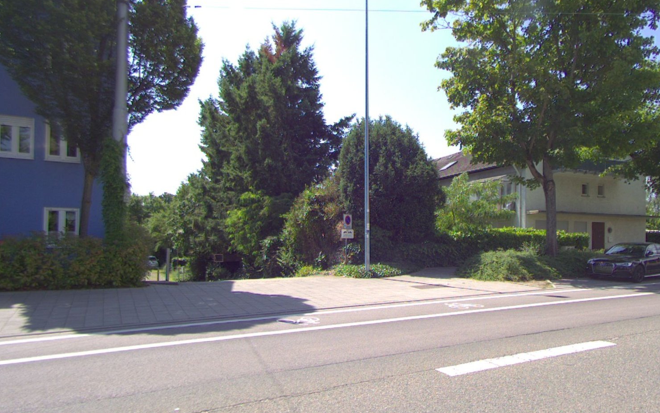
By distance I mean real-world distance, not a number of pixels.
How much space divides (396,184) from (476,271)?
4.84m

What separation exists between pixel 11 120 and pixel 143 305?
8.92 metres

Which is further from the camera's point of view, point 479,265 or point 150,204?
point 150,204

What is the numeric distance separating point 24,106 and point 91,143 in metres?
3.30

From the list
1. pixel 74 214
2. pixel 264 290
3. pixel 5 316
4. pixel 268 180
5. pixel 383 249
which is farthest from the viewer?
pixel 268 180

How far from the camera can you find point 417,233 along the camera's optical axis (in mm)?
19563

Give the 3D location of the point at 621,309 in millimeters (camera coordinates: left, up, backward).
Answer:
(-5689, -1935, -8115)

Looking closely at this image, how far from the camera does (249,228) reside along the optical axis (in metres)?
29.4

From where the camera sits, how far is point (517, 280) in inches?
565

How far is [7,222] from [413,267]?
14.0 m

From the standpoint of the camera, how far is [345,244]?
60.1ft

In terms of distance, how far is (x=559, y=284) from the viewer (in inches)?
546

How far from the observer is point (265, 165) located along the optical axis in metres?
27.8

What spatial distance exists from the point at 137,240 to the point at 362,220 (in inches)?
348

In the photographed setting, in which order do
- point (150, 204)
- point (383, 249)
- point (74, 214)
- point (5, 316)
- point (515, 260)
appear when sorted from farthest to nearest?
point (150, 204) > point (383, 249) > point (515, 260) > point (74, 214) > point (5, 316)

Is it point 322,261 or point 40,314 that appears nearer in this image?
point 40,314

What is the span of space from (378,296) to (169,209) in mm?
45897

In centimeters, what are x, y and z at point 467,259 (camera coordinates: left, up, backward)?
(-549, -203, -1697)

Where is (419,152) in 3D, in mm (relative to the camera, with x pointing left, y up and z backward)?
(-3980, 2274, -19175)

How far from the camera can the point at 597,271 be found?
1612 centimetres

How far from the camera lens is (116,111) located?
1244 cm

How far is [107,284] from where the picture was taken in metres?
11.8

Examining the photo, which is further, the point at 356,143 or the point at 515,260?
the point at 356,143
